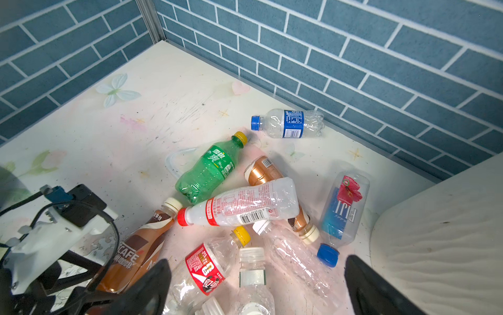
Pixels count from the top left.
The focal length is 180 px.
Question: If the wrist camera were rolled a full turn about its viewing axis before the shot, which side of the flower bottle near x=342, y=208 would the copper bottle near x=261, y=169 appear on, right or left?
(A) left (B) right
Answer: A

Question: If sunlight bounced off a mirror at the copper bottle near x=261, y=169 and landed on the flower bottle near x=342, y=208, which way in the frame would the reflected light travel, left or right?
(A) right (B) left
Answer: A

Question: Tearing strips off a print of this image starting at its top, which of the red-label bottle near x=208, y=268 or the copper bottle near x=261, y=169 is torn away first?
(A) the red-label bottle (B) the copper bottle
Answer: B

